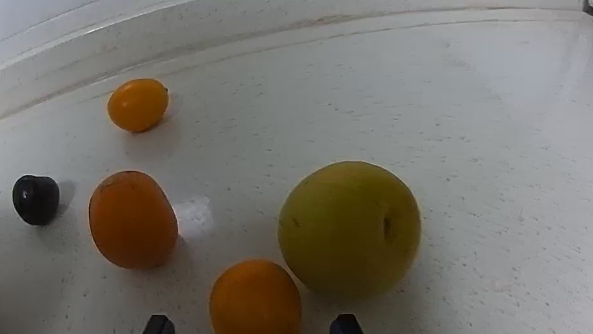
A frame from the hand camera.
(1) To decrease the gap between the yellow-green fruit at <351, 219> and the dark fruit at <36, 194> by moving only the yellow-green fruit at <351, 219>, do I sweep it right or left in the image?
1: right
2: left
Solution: 2
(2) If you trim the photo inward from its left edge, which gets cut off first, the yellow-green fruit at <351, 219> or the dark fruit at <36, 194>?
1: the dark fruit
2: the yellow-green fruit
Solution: 1
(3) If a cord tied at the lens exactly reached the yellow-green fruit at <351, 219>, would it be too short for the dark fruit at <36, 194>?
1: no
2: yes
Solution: 2
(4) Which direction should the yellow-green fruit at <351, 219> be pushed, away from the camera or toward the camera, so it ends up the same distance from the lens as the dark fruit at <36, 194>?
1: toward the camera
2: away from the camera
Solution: 2
